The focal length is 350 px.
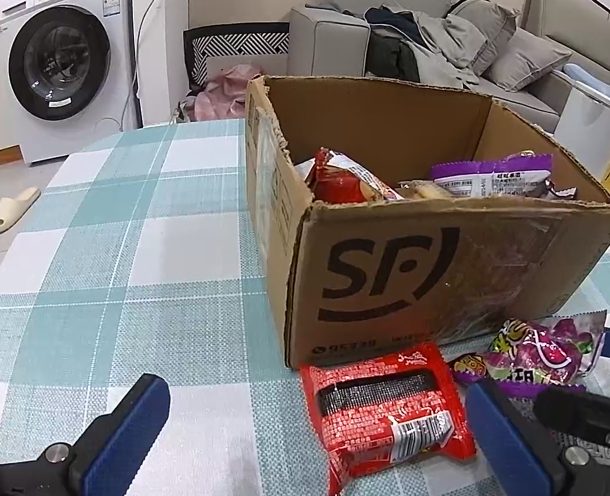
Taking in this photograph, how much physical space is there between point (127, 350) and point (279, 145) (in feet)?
0.45

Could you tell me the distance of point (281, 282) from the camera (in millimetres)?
153

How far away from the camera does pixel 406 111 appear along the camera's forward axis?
24.8 cm

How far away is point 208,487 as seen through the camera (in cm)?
12.6

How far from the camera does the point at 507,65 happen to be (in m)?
1.32

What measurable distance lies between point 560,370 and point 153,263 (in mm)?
250

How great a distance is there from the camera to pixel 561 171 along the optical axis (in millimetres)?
193

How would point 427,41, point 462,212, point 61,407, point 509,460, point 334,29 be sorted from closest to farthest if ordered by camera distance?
point 509,460
point 462,212
point 61,407
point 334,29
point 427,41

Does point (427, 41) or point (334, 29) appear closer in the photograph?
point (334, 29)

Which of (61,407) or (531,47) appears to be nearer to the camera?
(61,407)

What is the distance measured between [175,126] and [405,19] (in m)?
1.33

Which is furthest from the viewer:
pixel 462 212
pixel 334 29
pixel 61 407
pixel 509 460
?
pixel 334 29

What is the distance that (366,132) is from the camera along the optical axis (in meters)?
0.26

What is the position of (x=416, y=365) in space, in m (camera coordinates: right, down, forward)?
(0.053, 0.056, 0.156)

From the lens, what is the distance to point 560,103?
129.3 centimetres

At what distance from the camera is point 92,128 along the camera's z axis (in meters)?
1.23

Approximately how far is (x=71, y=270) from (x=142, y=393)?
0.18 meters

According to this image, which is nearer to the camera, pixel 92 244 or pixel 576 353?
pixel 576 353

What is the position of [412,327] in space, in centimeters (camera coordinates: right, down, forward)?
(5.2, 3.8, 16.3)

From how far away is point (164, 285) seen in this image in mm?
217

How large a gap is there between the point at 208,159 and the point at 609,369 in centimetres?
40.4

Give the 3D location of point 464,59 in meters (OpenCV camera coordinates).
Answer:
(0.652, -0.800, 1.219)

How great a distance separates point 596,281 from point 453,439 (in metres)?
0.24
